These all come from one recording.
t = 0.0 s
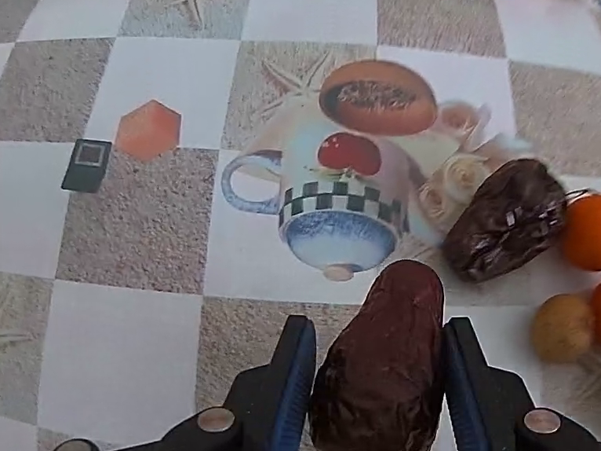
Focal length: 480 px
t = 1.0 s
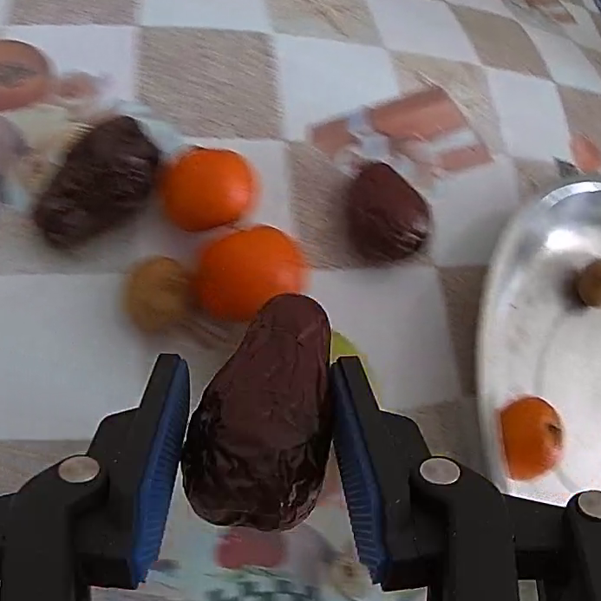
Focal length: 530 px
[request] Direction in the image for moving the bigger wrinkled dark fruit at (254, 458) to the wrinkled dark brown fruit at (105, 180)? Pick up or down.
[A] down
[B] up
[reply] B
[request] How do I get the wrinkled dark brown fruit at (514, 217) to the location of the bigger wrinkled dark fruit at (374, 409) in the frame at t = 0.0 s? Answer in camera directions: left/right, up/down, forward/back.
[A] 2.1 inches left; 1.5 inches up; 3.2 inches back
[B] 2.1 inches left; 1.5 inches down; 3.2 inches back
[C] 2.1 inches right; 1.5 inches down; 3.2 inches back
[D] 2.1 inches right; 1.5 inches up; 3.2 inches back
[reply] B
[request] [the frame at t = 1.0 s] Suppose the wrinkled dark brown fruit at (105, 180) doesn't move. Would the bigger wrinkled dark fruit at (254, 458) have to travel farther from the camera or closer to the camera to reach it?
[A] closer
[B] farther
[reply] B
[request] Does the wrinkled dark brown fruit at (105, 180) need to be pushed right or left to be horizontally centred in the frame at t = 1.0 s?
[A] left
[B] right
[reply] B
